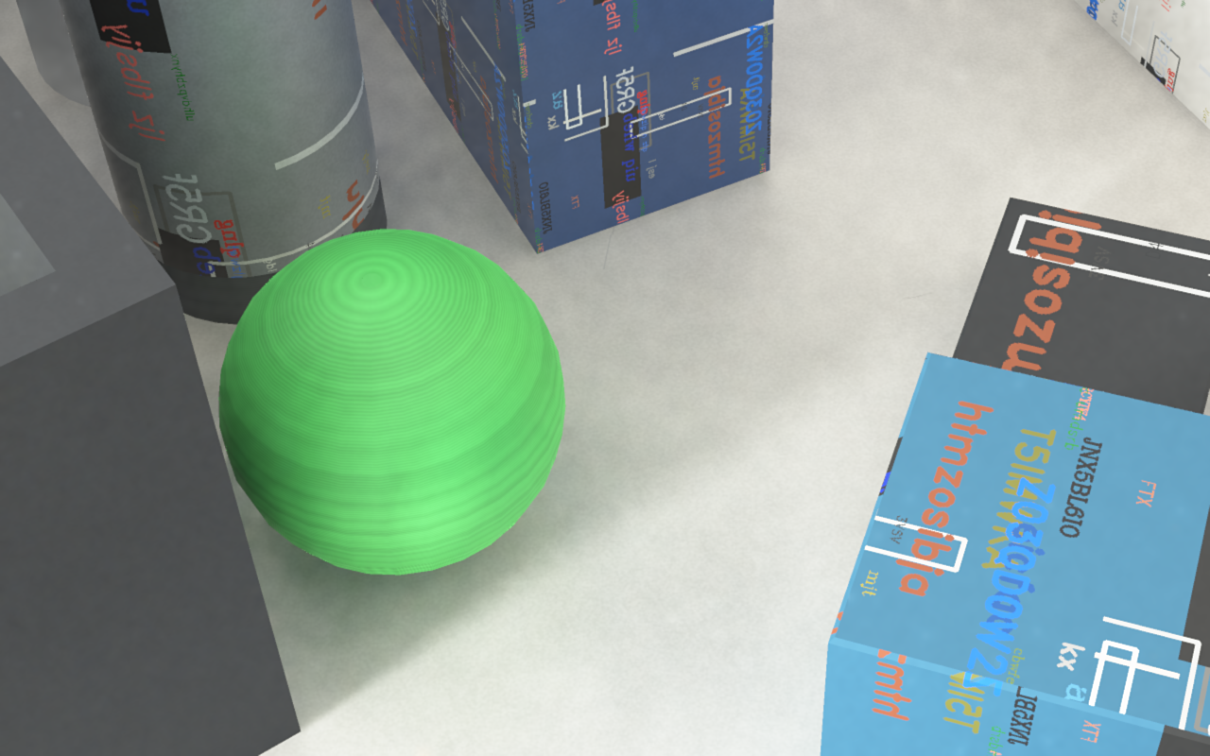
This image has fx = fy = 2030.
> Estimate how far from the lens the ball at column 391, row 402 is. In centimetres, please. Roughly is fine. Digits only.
36
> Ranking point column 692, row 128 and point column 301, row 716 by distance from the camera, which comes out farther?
point column 692, row 128
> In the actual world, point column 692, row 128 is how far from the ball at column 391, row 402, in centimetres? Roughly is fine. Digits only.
13
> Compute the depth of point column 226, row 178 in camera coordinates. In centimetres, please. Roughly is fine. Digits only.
42
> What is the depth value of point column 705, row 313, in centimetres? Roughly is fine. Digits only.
45
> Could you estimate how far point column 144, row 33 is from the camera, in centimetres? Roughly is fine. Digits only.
40
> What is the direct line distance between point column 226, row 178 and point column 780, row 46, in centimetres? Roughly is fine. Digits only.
16
